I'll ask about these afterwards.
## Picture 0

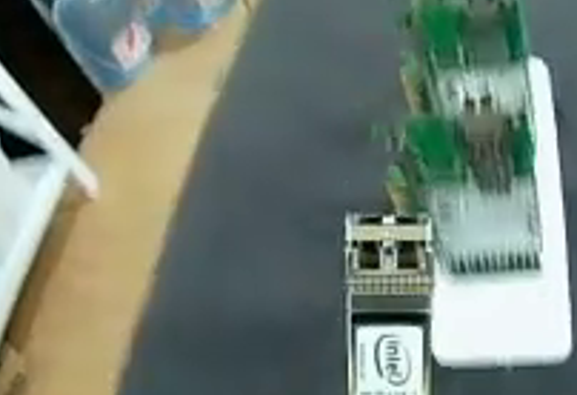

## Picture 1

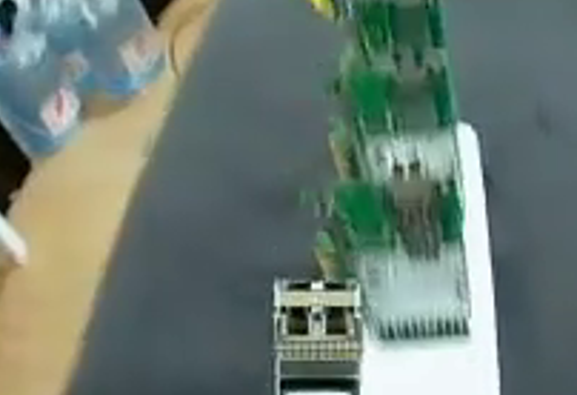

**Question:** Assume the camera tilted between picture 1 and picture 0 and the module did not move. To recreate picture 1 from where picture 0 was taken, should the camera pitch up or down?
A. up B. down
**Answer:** A

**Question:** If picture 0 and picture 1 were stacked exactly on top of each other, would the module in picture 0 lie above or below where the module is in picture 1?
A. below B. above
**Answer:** B

